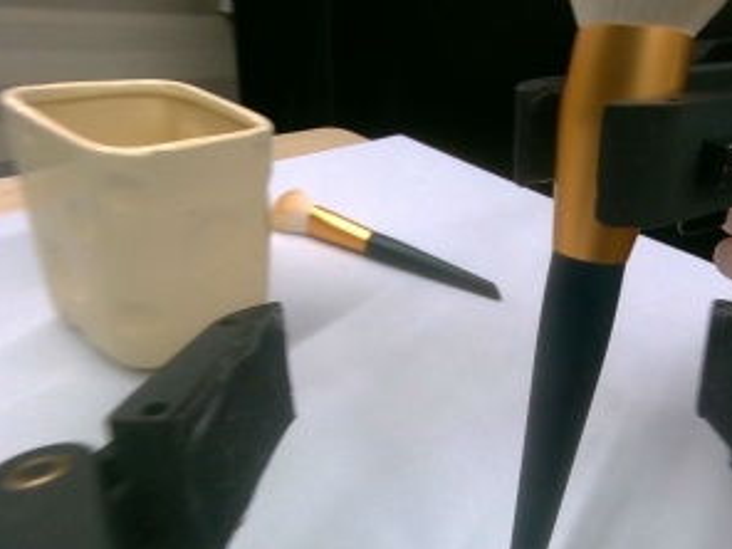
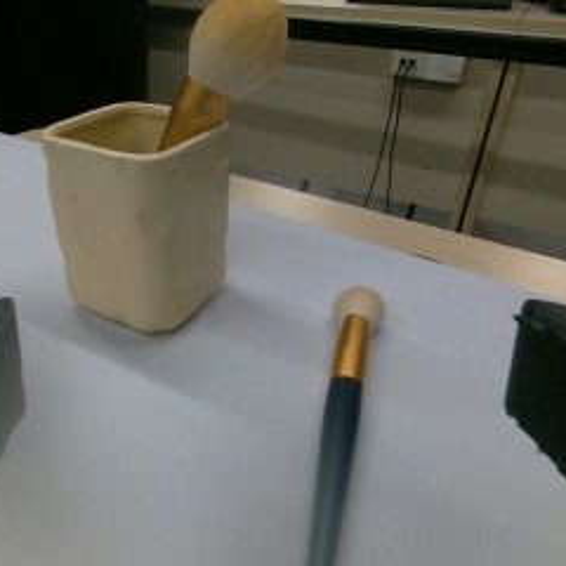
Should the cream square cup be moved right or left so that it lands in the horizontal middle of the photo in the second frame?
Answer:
right
